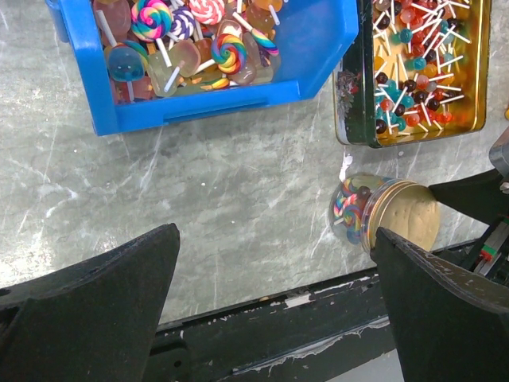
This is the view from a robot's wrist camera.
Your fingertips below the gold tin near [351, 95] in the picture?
yes
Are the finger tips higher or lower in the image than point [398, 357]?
higher
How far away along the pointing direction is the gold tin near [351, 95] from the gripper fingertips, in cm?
18.9
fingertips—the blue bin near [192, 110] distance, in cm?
11.6
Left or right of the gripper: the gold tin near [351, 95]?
right
